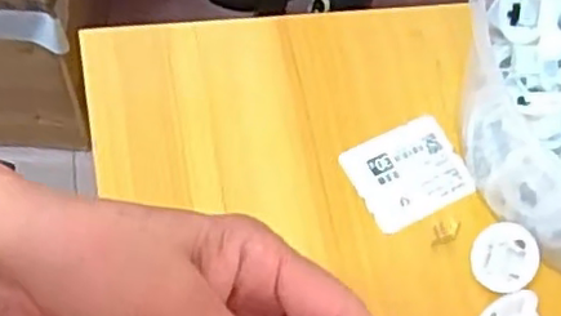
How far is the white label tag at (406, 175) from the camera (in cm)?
40.4
